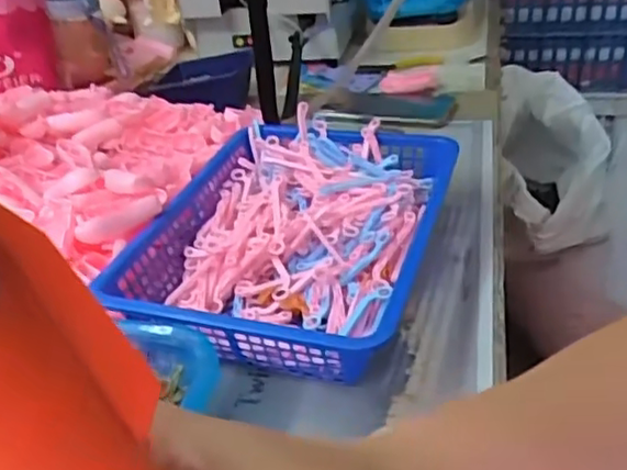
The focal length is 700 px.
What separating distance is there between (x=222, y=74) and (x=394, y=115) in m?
0.245

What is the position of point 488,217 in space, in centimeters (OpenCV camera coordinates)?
(15.8, -1.5, 64.4)

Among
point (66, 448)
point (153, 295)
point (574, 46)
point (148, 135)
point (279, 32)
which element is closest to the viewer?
point (66, 448)

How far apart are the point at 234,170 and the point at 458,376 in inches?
10.88

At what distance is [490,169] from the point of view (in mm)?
727

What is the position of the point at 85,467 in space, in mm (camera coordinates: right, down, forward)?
(-42, 42, 126)

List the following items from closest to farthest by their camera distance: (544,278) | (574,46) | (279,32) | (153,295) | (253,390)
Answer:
1. (253,390)
2. (153,295)
3. (279,32)
4. (544,278)
5. (574,46)

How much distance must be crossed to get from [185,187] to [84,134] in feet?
0.670

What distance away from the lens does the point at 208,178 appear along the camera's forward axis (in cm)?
60.9

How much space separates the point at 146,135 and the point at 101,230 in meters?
0.187

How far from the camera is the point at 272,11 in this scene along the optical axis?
918 millimetres

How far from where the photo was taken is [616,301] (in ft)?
4.405

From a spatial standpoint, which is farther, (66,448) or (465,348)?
(465,348)

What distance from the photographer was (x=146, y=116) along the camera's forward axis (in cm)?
76.7

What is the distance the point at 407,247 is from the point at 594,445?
30.5 centimetres

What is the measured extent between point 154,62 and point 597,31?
0.907m

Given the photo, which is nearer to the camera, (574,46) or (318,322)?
(318,322)

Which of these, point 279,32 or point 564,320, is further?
point 564,320

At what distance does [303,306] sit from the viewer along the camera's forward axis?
1.707ft

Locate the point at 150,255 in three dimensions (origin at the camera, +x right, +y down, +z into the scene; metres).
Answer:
(-0.123, 0.015, 0.526)

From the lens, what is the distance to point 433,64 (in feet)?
2.995

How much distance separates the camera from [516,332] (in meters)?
1.352

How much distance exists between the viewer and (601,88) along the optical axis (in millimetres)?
1460
